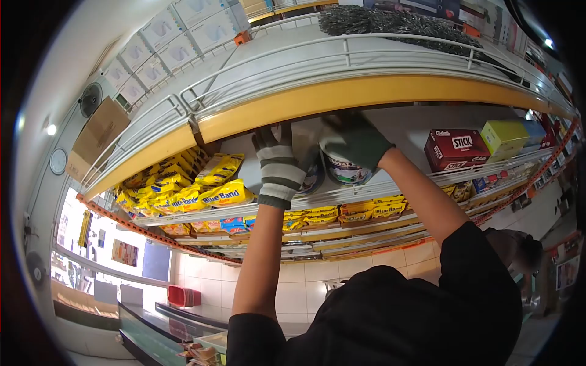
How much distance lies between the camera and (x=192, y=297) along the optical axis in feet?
6.227

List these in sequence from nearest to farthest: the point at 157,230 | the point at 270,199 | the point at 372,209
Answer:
the point at 270,199 → the point at 372,209 → the point at 157,230

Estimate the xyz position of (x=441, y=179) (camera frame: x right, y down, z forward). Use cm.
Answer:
(44.3, -2.4, 47.9)

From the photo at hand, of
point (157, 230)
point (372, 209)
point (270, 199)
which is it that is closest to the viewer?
point (270, 199)

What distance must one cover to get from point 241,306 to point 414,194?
417 millimetres

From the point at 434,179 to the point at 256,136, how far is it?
1.752ft

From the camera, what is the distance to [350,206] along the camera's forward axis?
2.363 feet

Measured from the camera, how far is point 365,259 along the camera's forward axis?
1.938 metres

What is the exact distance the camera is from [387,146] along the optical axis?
1.223 feet

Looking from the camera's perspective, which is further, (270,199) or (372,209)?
(372,209)

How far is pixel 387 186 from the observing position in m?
0.510

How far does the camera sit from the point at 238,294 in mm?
305

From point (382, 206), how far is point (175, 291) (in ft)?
8.864

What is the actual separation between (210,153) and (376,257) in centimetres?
198.6

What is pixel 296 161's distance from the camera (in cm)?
39.8

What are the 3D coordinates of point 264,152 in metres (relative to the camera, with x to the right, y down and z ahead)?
(-0.084, -0.076, 0.407)

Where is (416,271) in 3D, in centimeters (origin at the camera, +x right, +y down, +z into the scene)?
(127.5, 94.8, 166.3)

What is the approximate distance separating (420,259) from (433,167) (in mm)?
1784

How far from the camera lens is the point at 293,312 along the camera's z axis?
163.5cm

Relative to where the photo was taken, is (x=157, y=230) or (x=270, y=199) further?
(x=157, y=230)

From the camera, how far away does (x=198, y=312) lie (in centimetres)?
183.6

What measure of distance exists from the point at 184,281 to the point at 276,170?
9.797ft
